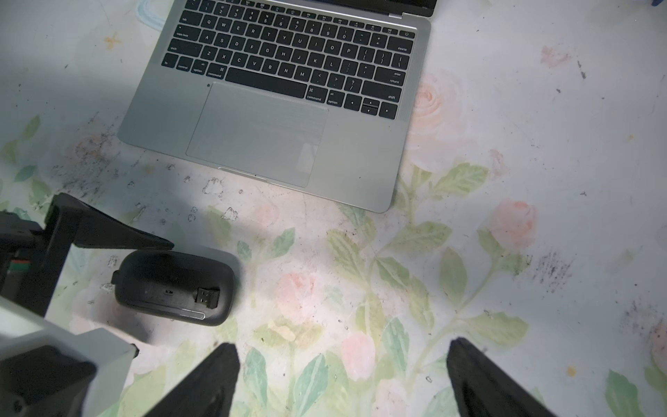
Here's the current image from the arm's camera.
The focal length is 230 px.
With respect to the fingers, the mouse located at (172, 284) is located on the left.
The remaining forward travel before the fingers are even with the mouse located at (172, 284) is 10.1cm.
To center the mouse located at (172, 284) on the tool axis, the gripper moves 15.1cm left and 6.1cm down.
